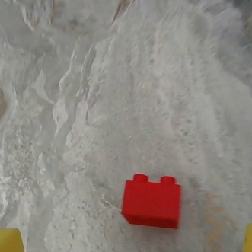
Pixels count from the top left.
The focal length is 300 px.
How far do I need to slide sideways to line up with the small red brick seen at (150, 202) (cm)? 1.1 cm to the right
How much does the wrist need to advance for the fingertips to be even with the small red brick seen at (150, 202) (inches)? 2.3 in
